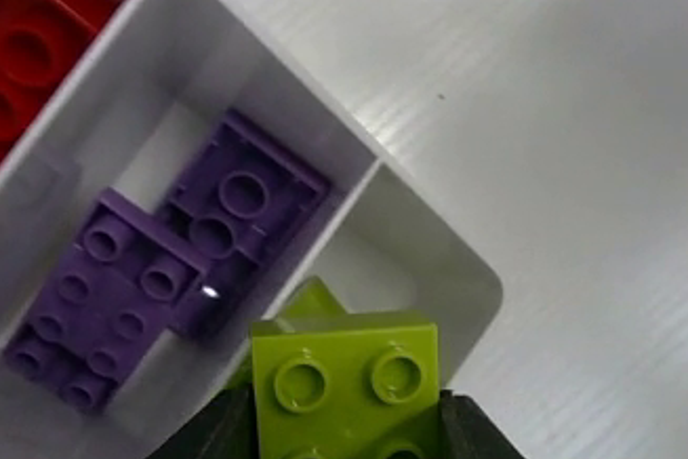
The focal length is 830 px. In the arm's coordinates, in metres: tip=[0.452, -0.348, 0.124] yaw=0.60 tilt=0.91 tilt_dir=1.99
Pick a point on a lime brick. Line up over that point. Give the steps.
Lime brick: at (344, 384)
Going straight down, the gripper lands at: (349, 409)
Error right in the picture ~ -0.002 m
Error up in the picture ~ 0.005 m
Picture right, in the arm's axes = (cos(yaw), sin(yaw)) = (cos(0.60), sin(0.60)) = (0.825, 0.565)
Picture up, in the arm's axes = (-sin(yaw), cos(yaw)) = (-0.565, 0.825)
Move = error right * picture right + error up * picture up = -0.002 * (0.825, 0.565) + 0.005 * (-0.565, 0.825) = (-0.004, 0.003) m
New position = tip + move = (0.452, -0.348) + (-0.004, 0.003) = (0.448, -0.345) m
Length of the move = sqrt((-0.004)**2 + 0.003**2) = 0.005 m
Lined up already (within 0.02 m)? 0.005 < 0.02, so yes
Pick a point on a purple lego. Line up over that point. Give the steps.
Purple lego: at (118, 283)
Going straight down, the gripper lands at: (349, 409)
Error right in the picture ~ -0.045 m
Error up in the picture ~ 0.026 m
Picture right, in the arm's axes = (cos(yaw), sin(yaw)) = (cos(0.60), sin(0.60)) = (0.825, 0.565)
Picture up, in the arm's axes = (-sin(yaw), cos(yaw)) = (-0.565, 0.825)
Move = error right * picture right + error up * picture up = -0.045 * (0.825, 0.565) + 0.026 * (-0.565, 0.825) = (-0.052, -0.004) m
New position = tip + move = (0.452, -0.348) + (-0.052, -0.004) = (0.400, -0.352) m
Length of the move = sqrt((-0.052)**2 + (-0.004)**2) = 0.052 m
Lined up already (within 0.02 m)? 0.052 >= 0.02, so no
